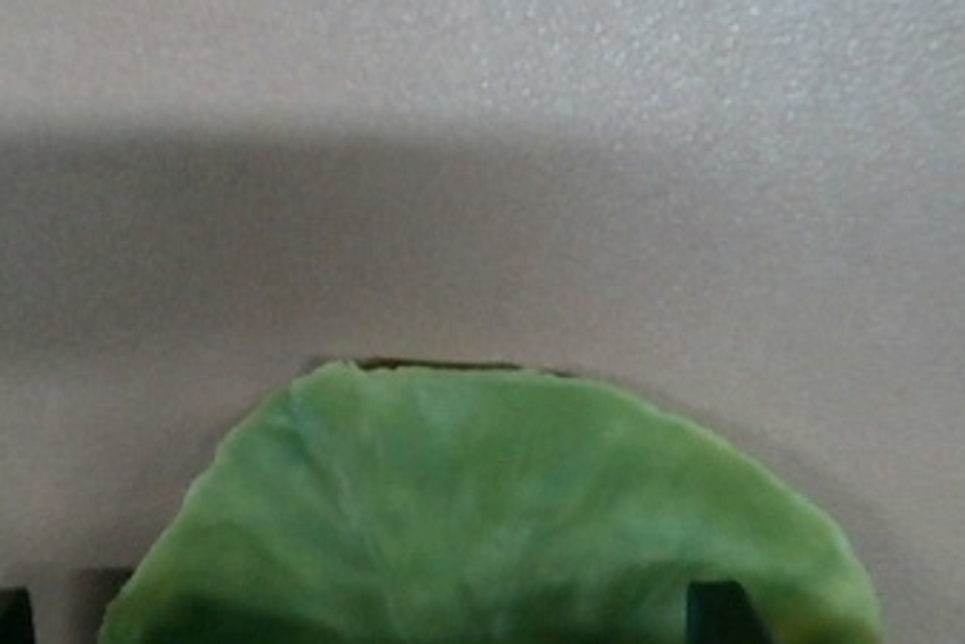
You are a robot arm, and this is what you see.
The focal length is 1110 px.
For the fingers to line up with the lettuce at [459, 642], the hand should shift 1.4 centimetres right.
